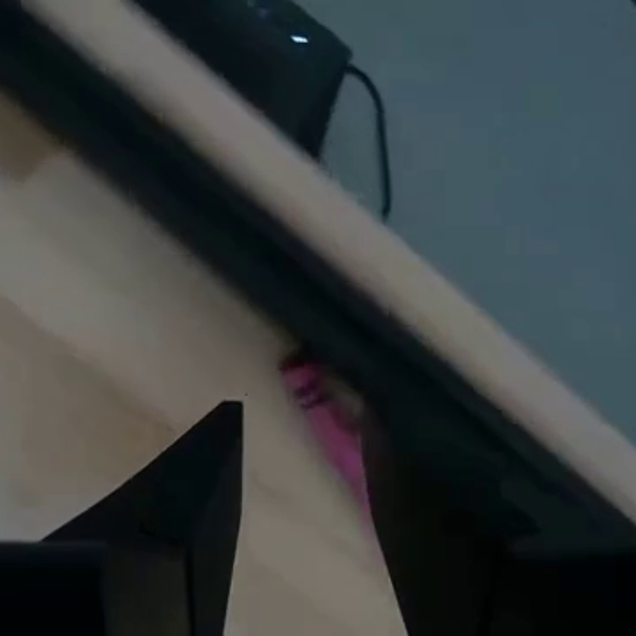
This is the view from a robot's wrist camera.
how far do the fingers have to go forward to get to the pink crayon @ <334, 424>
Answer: 0.041 metres
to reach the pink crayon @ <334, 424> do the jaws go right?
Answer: Yes
